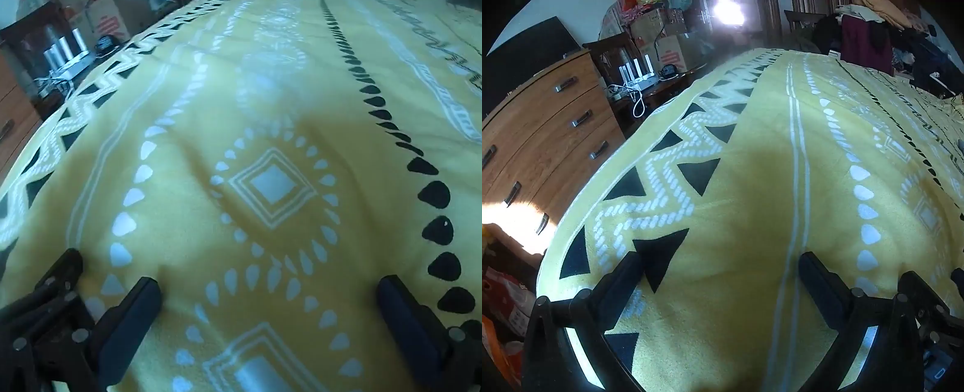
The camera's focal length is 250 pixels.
Q: Under 20 inches from the camera, the surface at (282, 39)?
A: yes
Q: Under 4 inches from the camera, the yellow blanket at (195, 122)?
A: no
Q: Under 20 inches from the camera, the surface at (170, 87)?
A: yes
Q: Under 5 inches from the camera, the surface at (159, 90)?
A: no
Q: Under 20 inches from the camera, the surface at (306, 88)?
A: yes
